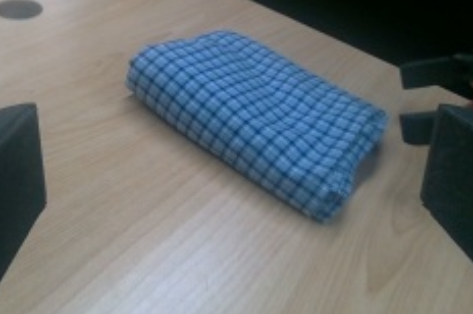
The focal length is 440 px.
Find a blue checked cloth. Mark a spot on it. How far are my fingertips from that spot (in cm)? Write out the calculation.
Where the fingertips would meet: at (231, 133), depth ≈ 11.4 cm
Blue checked cloth: at (284, 125), depth ≈ 32.8 cm
Forward = object depth - fingertip depth = 32.8 - 11.4 = 21.4 cm
Right of the fingertips ≈ 5.7 cm
Down from the fingertips ≈ 0.8 cm
Distance = √(forward² + right² + down²) = √(21.4² + 5.7² + 0.8²) = 22.2 cm
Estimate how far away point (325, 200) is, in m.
0.29
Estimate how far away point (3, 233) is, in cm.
7.9
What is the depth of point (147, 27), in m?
0.48
